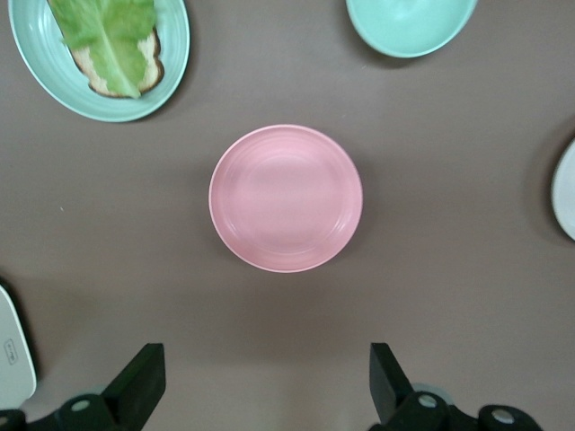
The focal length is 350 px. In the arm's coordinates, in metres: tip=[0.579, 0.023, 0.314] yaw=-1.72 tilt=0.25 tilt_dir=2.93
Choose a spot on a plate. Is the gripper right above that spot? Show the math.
Plate: pixel (285, 197)
Where the gripper would land: (286, 185)
Offset right in the picture ≈ -0.002 m
Offset up in the picture ≈ -0.018 m
Picture right, in the arm's axes = (cos(yaw), sin(yaw)) = (cos(-1.72), sin(-1.72)) = (-0.149, -0.989)
Picture up, in the arm's axes = (-sin(yaw), cos(yaw)) = (0.989, -0.149)
Move = offset right · picture right + offset up · picture up = -0.002 · (-0.149, -0.989) + (-0.018) · (0.989, -0.149) = (-0.018, 0.005) m
New position = tip + move = (0.579, 0.023) + (-0.018, 0.005) = (0.561, 0.028) m
Distance to move = √((-0.018)² + 0.005²) = 0.019 m
Lined up (within 0.02 m)? 0.019 < 0.02, so yes
